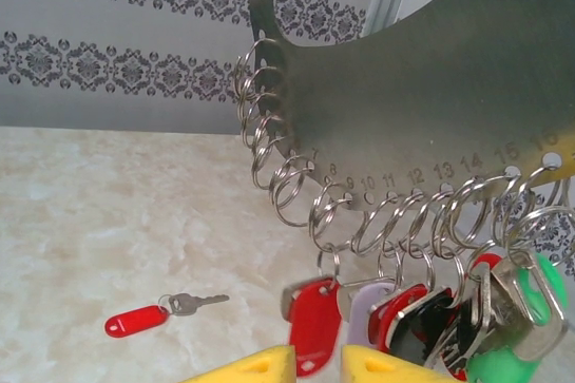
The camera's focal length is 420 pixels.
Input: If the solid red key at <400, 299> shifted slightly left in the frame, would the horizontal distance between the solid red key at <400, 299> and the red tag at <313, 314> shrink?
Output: yes
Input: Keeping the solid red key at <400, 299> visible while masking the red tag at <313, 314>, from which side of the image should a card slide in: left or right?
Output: left
